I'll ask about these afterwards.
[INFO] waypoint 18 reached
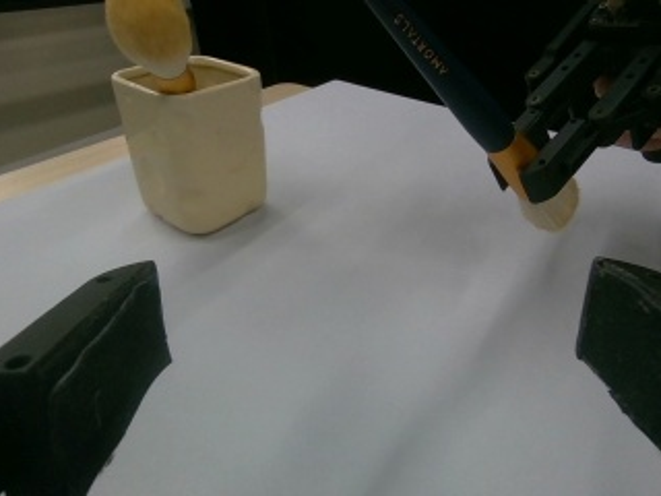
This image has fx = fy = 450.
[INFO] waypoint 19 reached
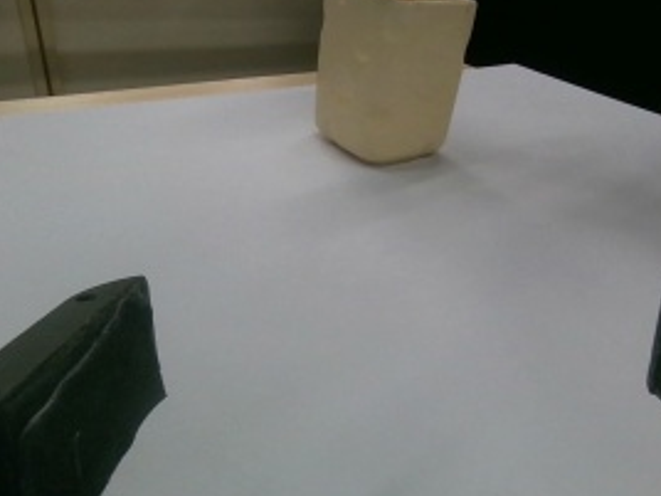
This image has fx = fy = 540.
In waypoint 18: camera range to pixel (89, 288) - 7.9 centimetres.
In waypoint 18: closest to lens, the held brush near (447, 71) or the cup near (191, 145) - The held brush.
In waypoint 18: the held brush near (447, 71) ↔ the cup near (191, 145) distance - 18.0 centimetres.
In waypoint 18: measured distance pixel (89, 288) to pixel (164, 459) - 15.4 centimetres.
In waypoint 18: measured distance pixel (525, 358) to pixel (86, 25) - 160.0 centimetres.
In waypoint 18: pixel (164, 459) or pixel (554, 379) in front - Pixel (164, 459).
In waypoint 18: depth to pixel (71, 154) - 49.5 centimetres.
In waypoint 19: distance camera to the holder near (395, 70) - 33.5 centimetres.
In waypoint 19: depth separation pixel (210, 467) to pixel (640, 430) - 2.8 centimetres.
